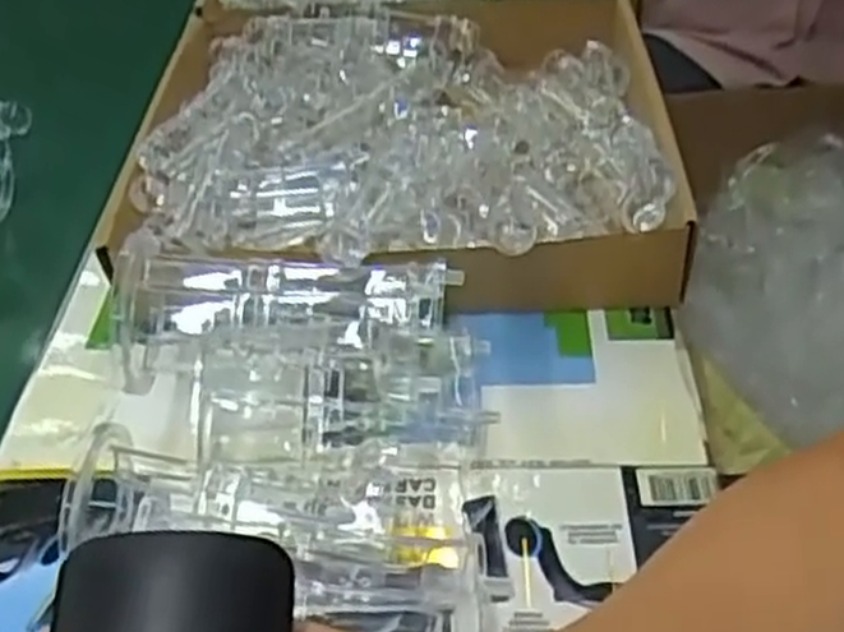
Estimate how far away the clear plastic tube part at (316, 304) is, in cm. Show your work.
Opposite edges: (115, 343), (475, 353)
Real size ≈ 15.6 cm
Size in the image = √((475 − 115)² + (353 − 343)²) = 360 px
Focal length ≈ 1020 px
Depth = focal length × real size / size in the image = 1020 × 15.6 / 360 = 44.2 cm
